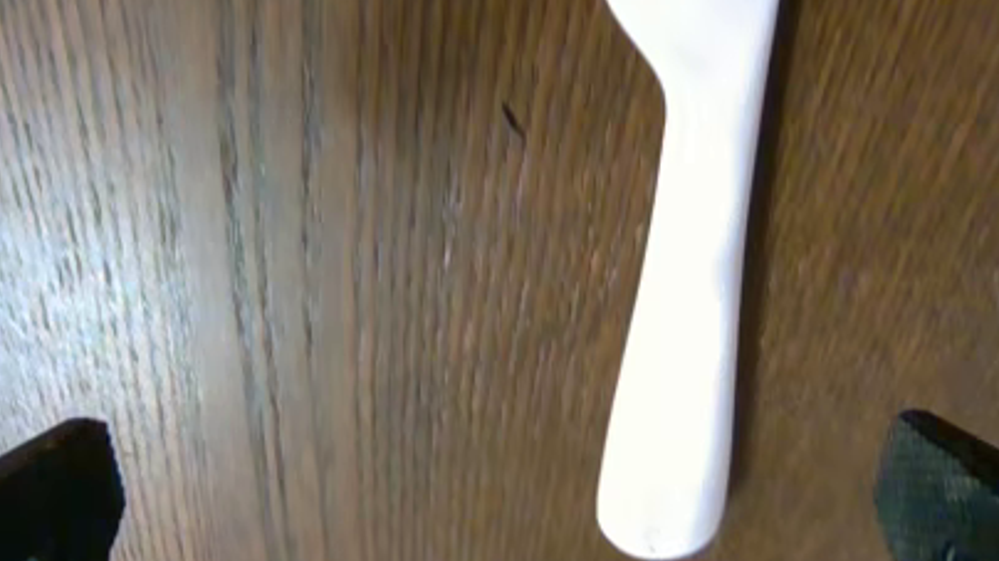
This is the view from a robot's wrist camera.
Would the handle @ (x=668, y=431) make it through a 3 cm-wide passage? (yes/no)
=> Yes.
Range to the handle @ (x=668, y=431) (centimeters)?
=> The handle @ (x=668, y=431) sits 13.8 cm from the camera.
